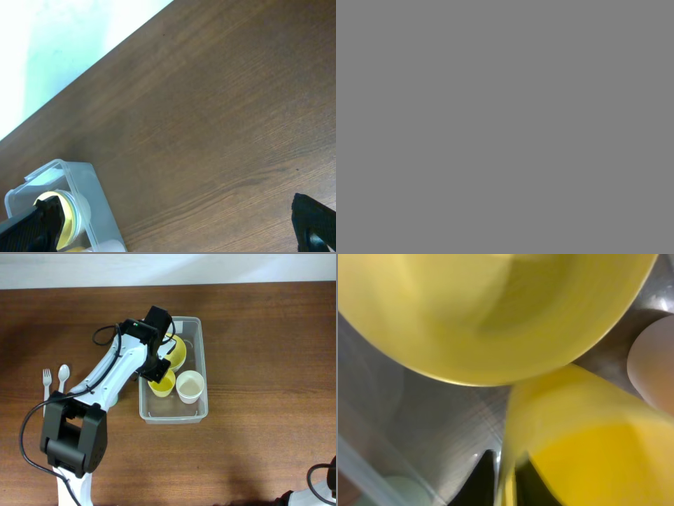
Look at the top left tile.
Input: What is the depth value of the container near [83, 185]? A rough figure will do.
Output: Approximately 0.47 m.
Input: Guess how far the spot at [323, 131] is from the lens. A rough figure will do.
Output: Approximately 0.37 m.
Input: What's the camera's distance to the spot at [220, 43]? A rough figure will do.
Output: Approximately 0.45 m.
Input: How far does the spot at [36, 63] lie from the point of view of this shot? A rough figure will do.
Output: Approximately 0.50 m.
